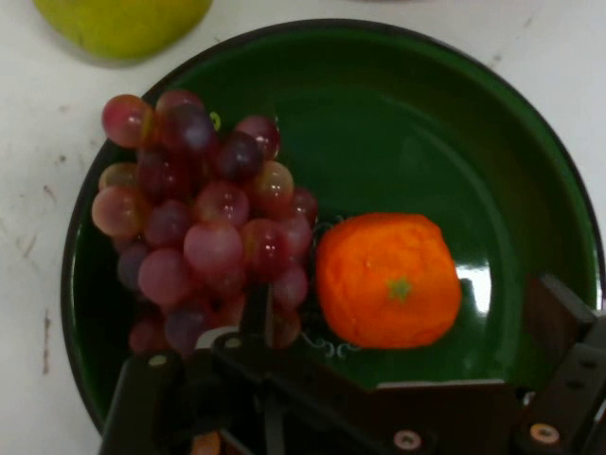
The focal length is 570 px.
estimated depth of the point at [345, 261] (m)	0.223
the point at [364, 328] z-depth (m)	0.221
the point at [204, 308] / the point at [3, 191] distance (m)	0.121
